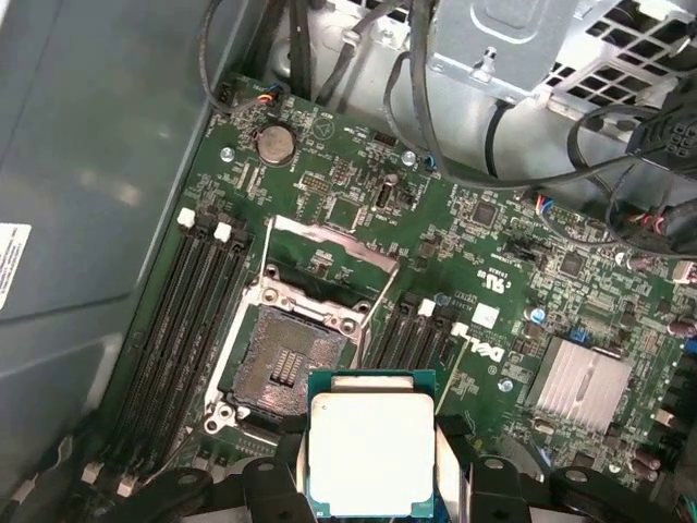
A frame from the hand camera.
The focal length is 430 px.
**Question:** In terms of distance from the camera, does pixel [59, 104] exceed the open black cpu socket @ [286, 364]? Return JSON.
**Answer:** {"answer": false}

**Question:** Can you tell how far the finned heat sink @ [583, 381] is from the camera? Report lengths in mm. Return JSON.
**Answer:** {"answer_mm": 241}

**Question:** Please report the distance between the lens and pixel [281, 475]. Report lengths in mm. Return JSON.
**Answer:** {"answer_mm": 100}

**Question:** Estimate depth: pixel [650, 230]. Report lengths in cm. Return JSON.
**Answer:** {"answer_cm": 24.3}

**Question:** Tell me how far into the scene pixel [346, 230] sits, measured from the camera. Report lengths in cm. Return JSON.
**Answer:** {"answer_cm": 24.2}

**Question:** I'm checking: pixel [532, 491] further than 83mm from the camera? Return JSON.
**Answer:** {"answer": true}

